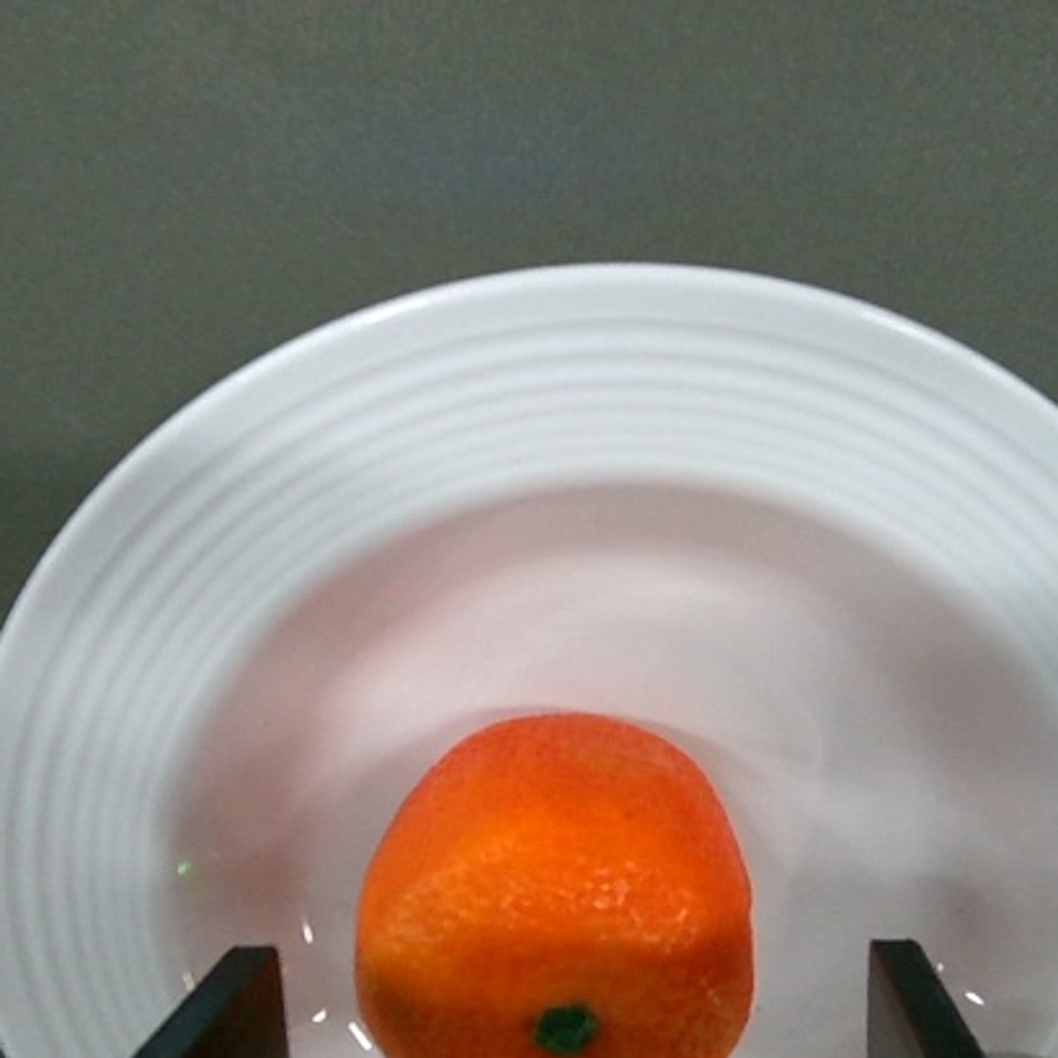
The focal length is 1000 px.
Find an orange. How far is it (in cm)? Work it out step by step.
Position in the image: (558, 961)
Edge pixels: (357, 931), (749, 931)
Size in pixels = 749 - 357 = 392 px
Physical size: about 5.8 cm
Distance from the camera = focal length * physical size / size in pixels = 1000 * 5.8 / 392 = 14.8 cm
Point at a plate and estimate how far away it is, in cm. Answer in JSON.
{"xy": [728, 509], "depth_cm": 15.8}
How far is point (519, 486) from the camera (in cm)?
15.4
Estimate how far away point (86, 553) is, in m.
0.15
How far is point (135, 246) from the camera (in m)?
0.16
